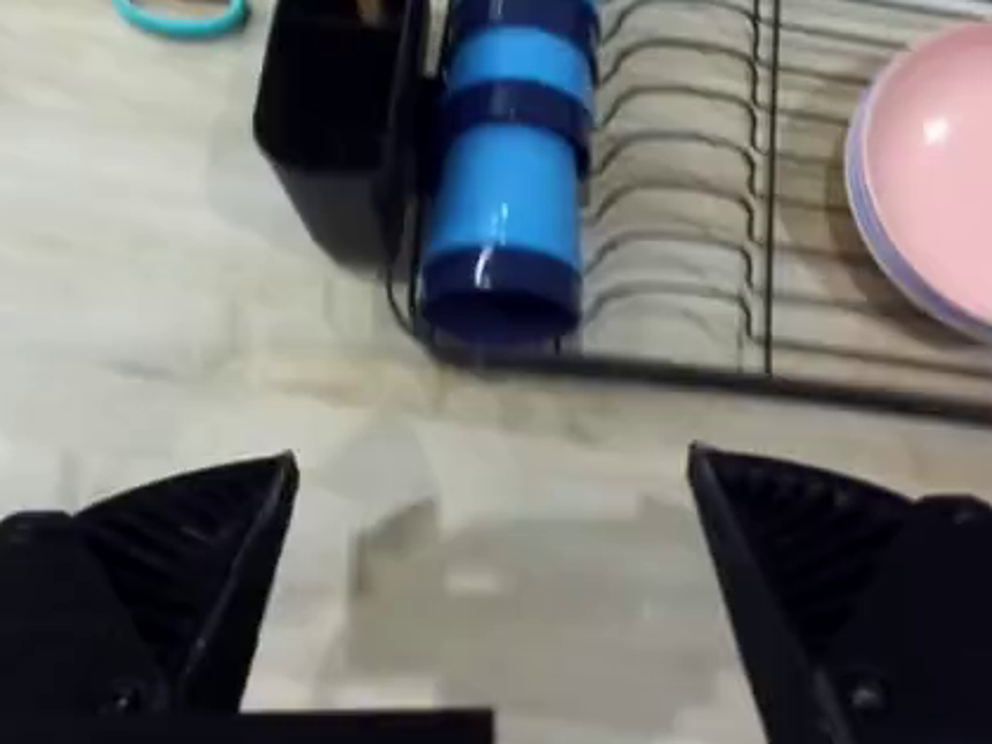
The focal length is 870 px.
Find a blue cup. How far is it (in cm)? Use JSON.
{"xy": [499, 284], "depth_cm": 36.2}
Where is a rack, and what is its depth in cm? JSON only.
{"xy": [745, 303], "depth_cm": 47.0}
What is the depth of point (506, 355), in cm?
45.3
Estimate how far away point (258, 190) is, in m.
0.464
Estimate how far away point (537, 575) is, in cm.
42.9
